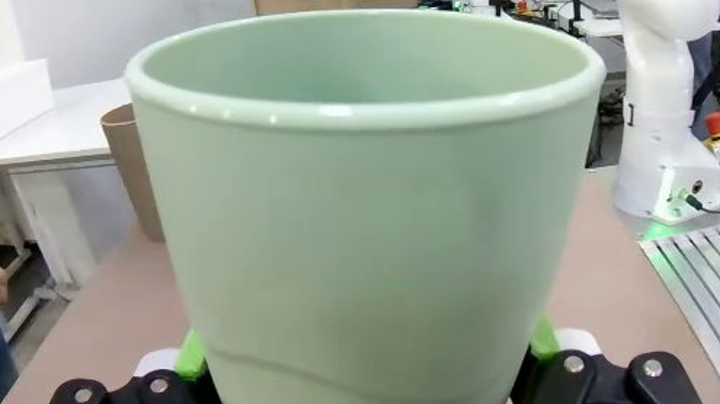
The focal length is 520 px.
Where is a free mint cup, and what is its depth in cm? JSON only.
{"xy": [365, 172], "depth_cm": 5.9}
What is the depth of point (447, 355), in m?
0.07
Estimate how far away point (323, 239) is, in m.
0.06
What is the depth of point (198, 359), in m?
0.11
